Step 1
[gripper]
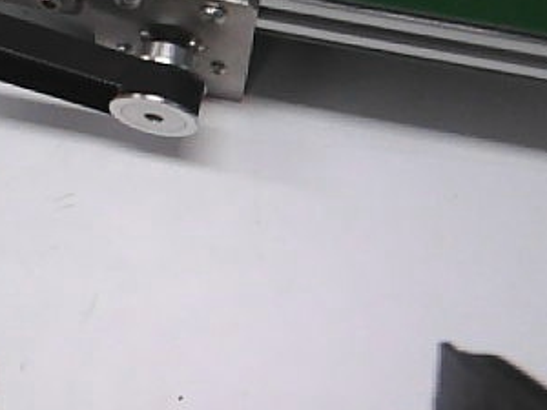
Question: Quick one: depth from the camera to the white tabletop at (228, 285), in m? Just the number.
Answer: 0.289

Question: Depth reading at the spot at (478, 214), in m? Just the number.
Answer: 0.302

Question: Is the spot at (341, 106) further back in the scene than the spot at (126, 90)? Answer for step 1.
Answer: yes

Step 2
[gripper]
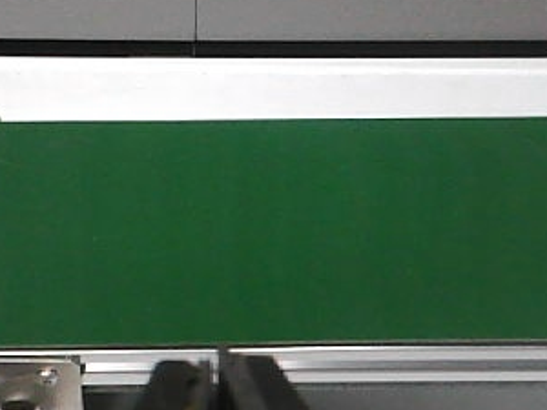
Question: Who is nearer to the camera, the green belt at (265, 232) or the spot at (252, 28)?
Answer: green belt at (265, 232)

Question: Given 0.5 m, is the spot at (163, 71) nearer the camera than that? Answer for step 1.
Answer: yes

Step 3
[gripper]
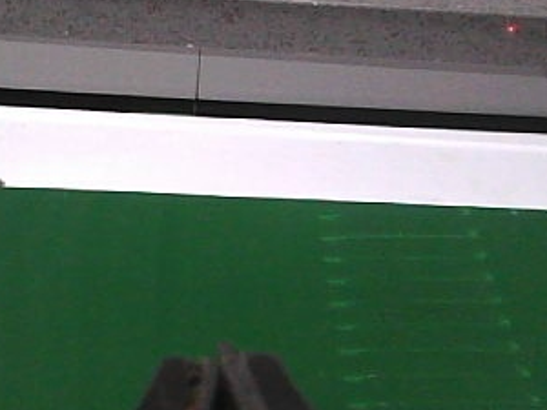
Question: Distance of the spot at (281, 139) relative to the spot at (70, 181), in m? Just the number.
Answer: 0.154

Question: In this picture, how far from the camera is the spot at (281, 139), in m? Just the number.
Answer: 0.634

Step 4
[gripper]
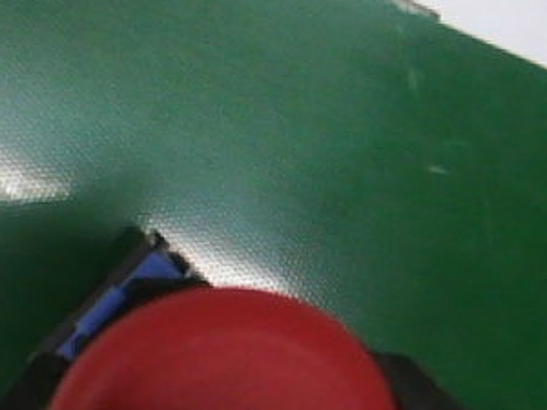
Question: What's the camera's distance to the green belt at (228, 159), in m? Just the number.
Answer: 0.171

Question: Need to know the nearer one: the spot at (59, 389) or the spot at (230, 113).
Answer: spot at (59, 389)

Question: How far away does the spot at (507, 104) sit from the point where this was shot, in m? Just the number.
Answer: 0.182

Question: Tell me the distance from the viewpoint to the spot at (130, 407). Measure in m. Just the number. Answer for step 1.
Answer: 0.276

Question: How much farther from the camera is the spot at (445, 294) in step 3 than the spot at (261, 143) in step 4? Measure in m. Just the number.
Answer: 0.253

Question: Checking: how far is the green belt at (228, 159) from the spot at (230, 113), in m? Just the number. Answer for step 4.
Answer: 0.009

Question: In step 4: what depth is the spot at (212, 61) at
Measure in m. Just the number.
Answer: 0.170

